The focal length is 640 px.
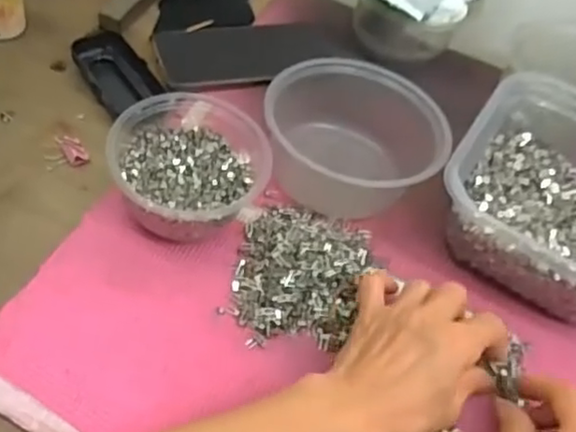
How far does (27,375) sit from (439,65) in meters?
0.49

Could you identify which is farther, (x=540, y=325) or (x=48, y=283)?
(x=540, y=325)

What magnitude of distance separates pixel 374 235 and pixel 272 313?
0.12m

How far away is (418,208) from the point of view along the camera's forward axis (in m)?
0.53

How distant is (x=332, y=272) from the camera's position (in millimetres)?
473

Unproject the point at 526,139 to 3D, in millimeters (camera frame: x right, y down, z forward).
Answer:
(186, -60, 566)

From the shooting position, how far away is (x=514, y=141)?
564 mm

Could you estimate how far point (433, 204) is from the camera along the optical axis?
0.53 metres

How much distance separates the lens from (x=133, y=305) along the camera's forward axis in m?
0.43

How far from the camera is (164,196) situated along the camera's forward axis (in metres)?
0.45

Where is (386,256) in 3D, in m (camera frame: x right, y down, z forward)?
(0.073, 0.032, 0.520)

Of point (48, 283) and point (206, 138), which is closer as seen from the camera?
point (48, 283)

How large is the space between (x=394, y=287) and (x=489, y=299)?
8.8 cm

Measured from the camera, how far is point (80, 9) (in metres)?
0.61

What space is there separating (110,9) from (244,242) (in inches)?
11.34

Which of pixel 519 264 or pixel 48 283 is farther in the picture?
pixel 519 264

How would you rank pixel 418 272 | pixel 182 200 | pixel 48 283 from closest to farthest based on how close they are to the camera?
pixel 48 283 < pixel 182 200 < pixel 418 272

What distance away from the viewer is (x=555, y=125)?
0.64 meters

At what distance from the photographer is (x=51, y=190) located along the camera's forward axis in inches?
19.62

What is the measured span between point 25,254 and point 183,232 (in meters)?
0.13

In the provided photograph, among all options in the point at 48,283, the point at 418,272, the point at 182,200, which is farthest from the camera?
the point at 418,272

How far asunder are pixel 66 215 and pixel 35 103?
0.12 metres

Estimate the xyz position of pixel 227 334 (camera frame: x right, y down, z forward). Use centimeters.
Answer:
(-4.2, 8.2, 44.0)
